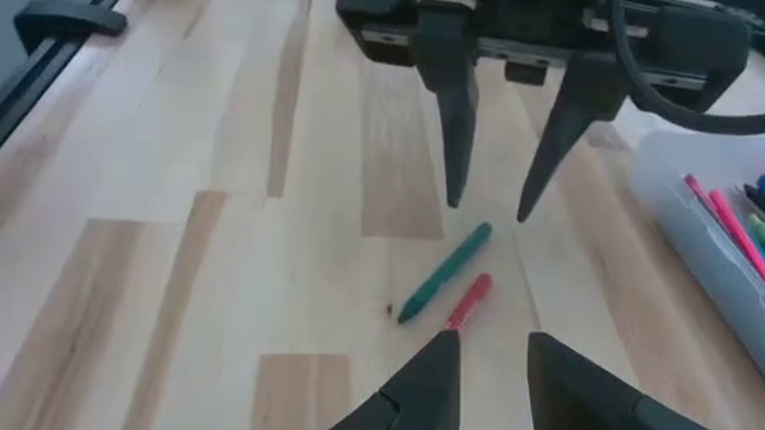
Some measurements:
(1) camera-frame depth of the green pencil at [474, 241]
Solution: Approximately 278 mm.
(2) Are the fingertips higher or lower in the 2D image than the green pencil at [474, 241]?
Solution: Lower.
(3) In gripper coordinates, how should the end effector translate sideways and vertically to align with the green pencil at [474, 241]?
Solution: 4 mm right / 28 mm down.
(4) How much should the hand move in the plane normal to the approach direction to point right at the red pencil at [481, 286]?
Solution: 6 mm right / 43 mm down.
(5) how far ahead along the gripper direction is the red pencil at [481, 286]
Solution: Approximately 138 mm.
